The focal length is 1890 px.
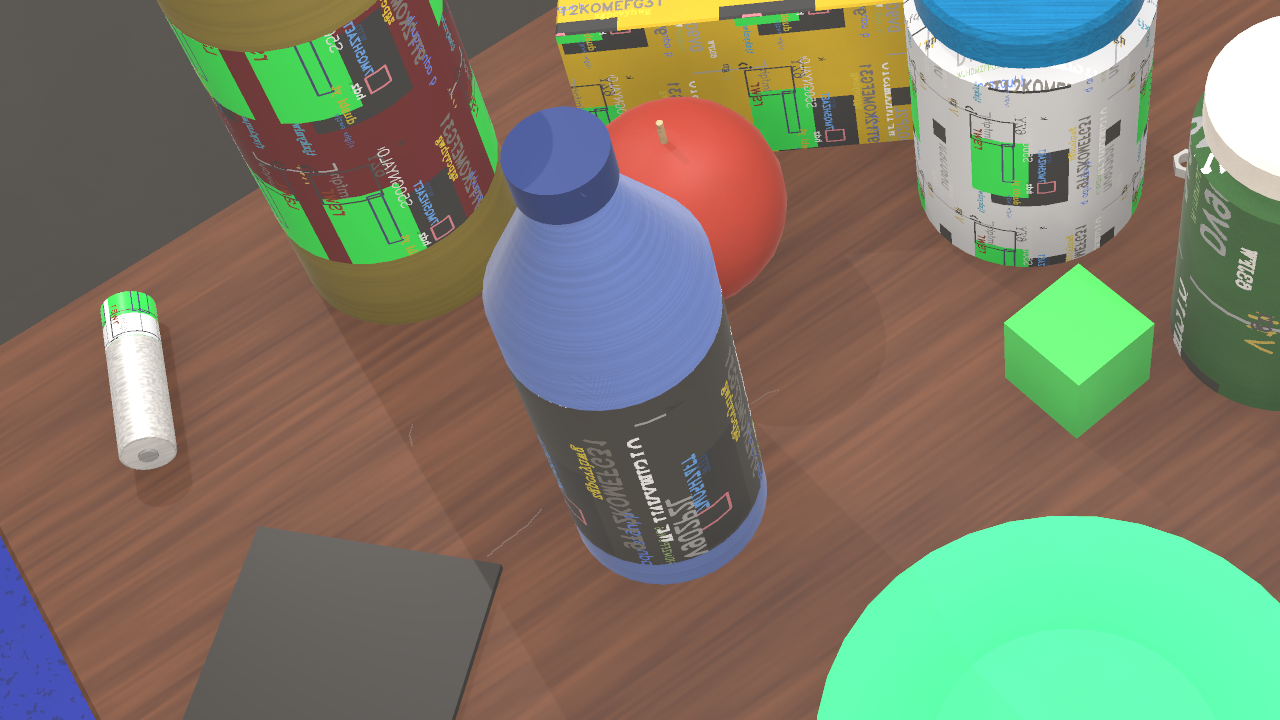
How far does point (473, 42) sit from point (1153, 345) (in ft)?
2.168

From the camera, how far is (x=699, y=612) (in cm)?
63.4

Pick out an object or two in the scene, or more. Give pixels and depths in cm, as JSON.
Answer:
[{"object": "battery", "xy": [138, 381], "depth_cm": 70.2}]

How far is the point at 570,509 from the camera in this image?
24.85 inches

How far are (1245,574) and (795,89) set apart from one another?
241mm

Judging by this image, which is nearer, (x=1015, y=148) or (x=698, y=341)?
(x=698, y=341)

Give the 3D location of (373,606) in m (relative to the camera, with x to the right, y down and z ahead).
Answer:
(-0.092, 0.085, 0.653)

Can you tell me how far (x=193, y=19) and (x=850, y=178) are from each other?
0.851 ft

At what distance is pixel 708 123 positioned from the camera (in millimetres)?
659

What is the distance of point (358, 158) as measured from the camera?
63.9 cm

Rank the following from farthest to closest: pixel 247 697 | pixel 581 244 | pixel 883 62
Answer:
pixel 883 62 → pixel 247 697 → pixel 581 244

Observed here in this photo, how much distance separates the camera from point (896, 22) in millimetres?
671

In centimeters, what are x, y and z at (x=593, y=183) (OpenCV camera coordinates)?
(-1.2, -4.6, 49.5)

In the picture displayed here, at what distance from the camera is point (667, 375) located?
541 mm

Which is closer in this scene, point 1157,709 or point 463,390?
point 1157,709

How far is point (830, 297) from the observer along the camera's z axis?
2.275 ft

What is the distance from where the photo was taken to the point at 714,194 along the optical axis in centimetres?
64.7

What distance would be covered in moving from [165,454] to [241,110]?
14.5cm
